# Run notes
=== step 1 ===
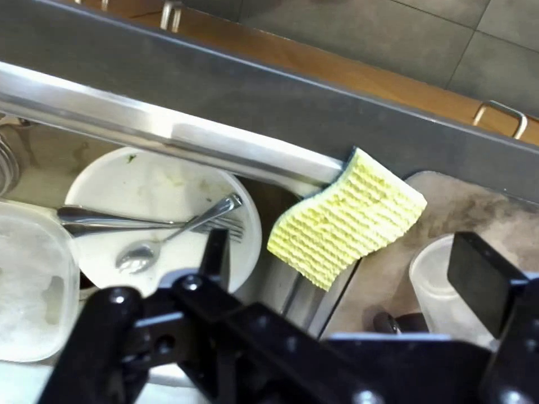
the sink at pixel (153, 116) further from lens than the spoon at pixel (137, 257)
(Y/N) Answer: N.
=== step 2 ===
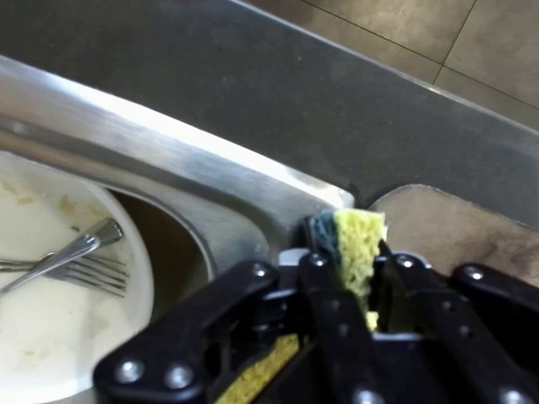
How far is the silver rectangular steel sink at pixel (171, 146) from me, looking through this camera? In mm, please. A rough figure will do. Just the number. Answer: 157
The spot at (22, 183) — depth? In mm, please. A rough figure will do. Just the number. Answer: 278
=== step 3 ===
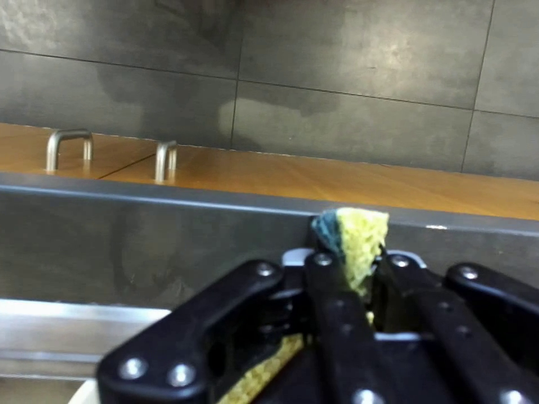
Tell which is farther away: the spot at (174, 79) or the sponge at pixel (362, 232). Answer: spot at (174, 79)
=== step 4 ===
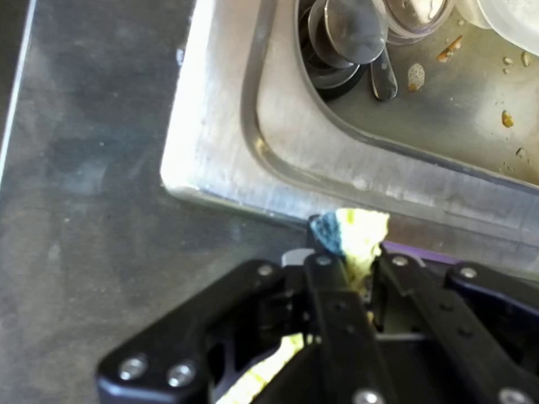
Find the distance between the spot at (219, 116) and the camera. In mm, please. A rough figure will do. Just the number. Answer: 148
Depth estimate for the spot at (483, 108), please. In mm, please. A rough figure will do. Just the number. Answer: 355
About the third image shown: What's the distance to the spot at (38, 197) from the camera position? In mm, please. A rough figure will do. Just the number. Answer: 163
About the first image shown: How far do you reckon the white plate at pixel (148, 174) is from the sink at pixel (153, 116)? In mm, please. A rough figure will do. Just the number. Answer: 160
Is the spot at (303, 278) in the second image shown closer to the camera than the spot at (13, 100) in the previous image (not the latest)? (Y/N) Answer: Y.
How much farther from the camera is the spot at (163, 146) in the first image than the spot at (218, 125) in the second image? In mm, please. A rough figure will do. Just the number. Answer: 143
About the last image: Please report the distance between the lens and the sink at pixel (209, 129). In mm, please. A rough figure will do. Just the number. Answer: 148
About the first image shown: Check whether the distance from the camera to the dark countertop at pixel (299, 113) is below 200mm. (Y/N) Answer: N.
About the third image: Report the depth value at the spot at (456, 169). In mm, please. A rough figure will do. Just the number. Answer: 1091
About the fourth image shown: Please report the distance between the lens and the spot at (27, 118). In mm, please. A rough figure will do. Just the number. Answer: 134
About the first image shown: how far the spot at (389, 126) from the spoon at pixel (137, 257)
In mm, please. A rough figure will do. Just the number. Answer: 312
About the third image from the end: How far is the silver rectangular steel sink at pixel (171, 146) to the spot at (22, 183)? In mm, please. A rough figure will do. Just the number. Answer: 177
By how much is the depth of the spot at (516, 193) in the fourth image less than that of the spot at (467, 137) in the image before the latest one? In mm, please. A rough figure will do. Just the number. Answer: 872
